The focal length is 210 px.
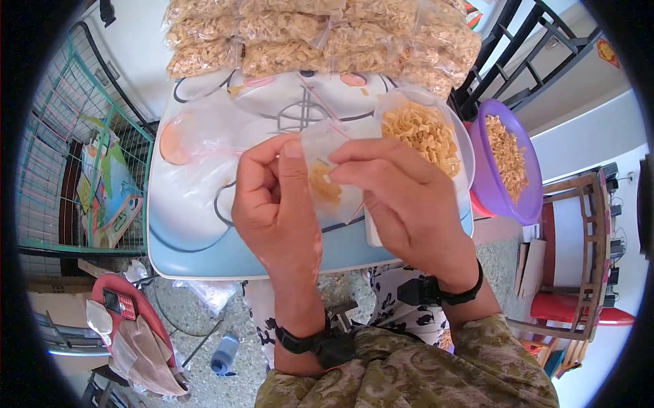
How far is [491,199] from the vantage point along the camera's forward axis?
0.417 m

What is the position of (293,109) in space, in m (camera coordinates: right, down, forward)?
(-0.067, -0.151, 0.307)

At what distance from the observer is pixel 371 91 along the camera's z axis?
0.350m

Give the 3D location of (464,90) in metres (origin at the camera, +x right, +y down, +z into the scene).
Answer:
(0.864, -0.765, 1.062)

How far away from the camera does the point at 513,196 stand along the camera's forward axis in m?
0.486

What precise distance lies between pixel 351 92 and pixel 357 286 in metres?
0.719

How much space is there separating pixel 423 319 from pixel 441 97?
0.493 metres

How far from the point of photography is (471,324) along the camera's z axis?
212mm

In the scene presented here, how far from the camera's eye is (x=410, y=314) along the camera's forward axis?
15.14 inches

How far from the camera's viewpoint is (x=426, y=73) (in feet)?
1.129

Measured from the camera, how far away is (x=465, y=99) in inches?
43.35

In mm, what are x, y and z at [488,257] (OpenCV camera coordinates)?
(961, 335, 1030)

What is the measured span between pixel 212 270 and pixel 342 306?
0.632 metres

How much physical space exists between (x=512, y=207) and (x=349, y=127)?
405mm

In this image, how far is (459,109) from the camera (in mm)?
1170

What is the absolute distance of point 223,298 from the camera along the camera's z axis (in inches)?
24.37
